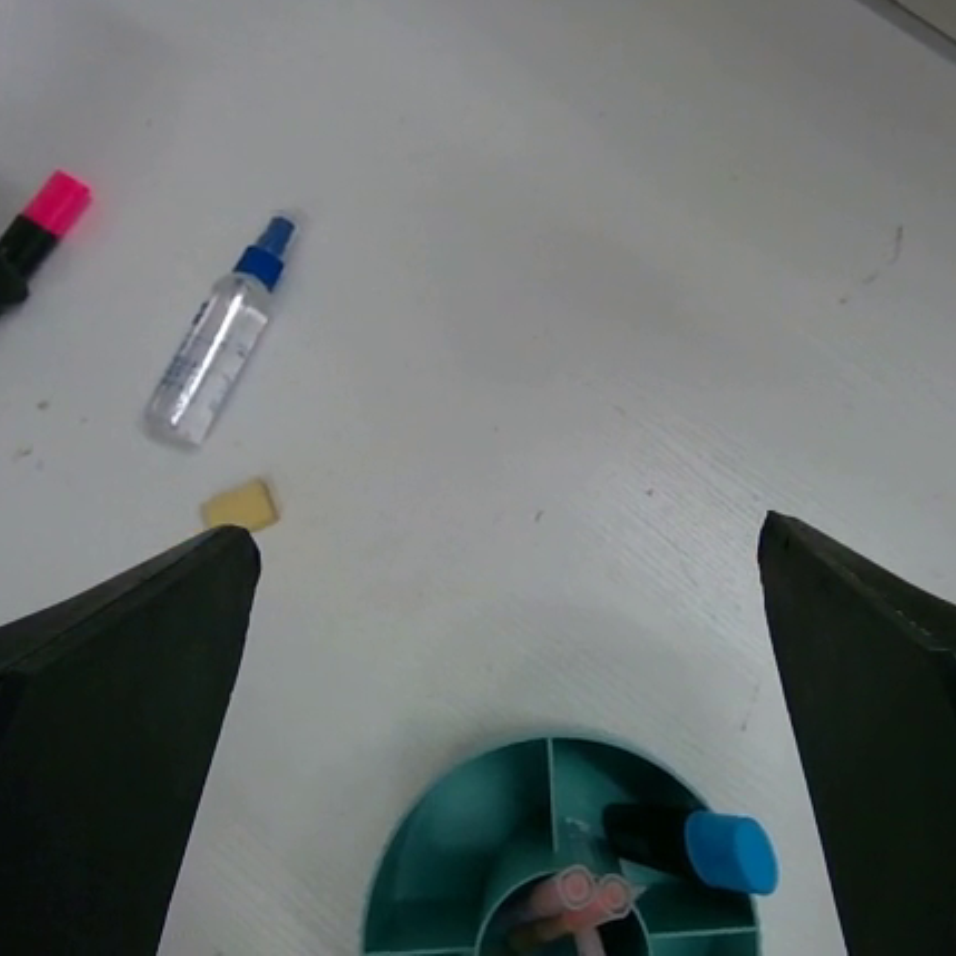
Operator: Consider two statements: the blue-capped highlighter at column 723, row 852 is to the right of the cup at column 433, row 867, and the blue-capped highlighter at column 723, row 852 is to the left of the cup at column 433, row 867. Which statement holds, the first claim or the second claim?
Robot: the first claim
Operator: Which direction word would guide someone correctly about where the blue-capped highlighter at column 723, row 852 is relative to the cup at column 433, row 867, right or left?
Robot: right
